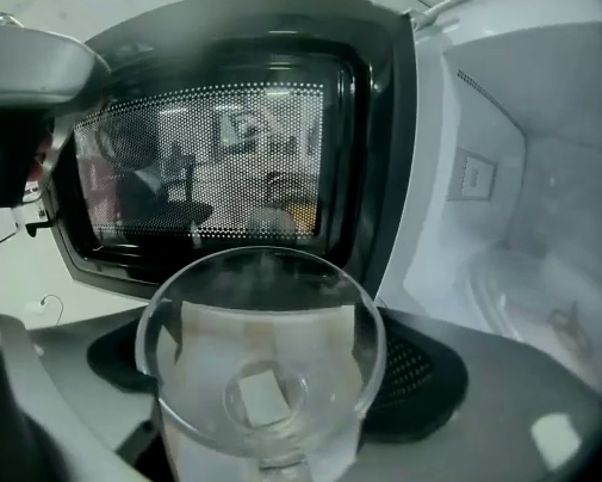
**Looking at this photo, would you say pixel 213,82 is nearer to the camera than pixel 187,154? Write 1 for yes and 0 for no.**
1

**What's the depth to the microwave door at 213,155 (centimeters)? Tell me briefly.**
I'd say 10.4 cm.

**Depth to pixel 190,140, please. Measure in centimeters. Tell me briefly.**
About 9.5 cm from the camera.

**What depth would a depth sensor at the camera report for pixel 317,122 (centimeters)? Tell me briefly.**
Its depth is about 10.2 cm.

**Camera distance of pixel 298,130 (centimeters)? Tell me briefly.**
Around 10.4 cm.

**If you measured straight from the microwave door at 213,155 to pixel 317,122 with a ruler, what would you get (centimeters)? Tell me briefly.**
About 7.3 cm.

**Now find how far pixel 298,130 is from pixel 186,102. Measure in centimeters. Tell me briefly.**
7.7 cm

